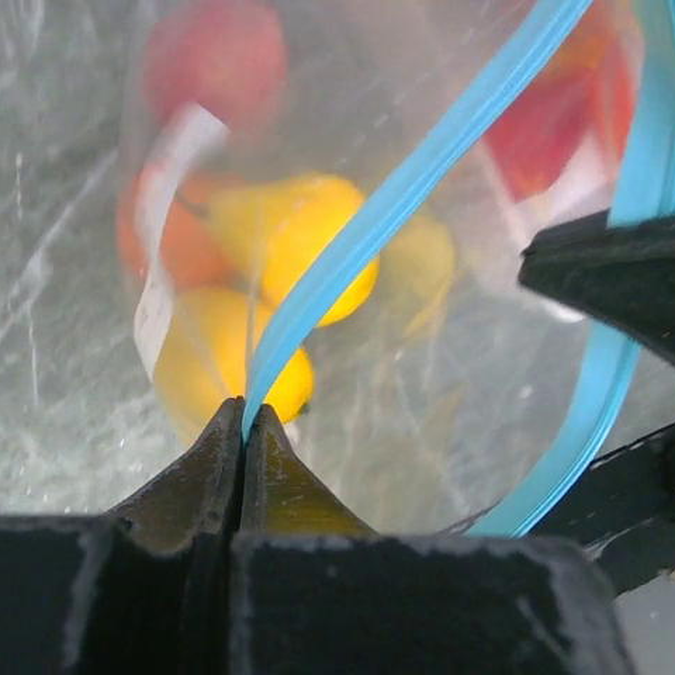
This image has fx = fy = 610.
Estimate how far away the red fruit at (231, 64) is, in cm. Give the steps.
Actual size ≈ 8.5 cm
Edge pixels: (145, 57), (285, 69)
Size in the image = √((285 − 145)² + (69 − 57)²) = 141 px
Depth = focal length × actual size / size in the image = 610 × 8.5 / 141 = 36.8 cm
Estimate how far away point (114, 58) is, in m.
0.349
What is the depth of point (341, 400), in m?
0.405
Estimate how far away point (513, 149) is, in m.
0.391
